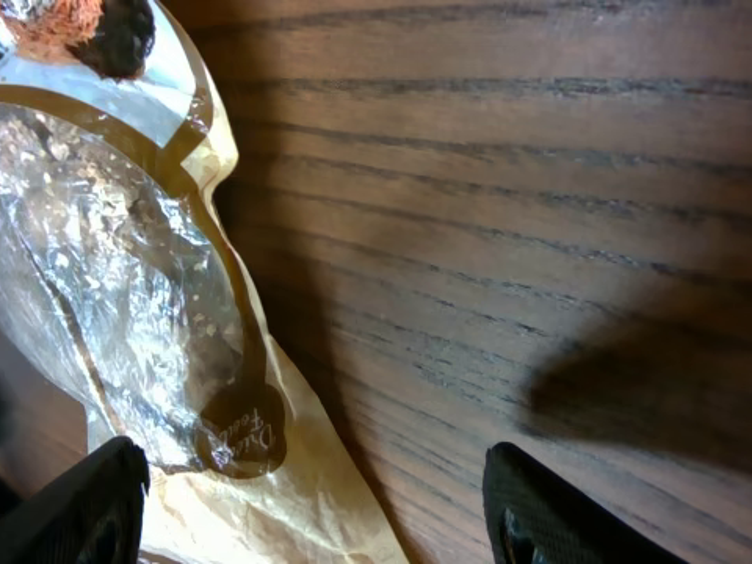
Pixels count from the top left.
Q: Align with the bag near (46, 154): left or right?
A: left
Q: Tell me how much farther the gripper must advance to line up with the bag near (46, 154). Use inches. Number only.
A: 1
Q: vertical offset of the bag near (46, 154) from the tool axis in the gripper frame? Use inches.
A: up: 2
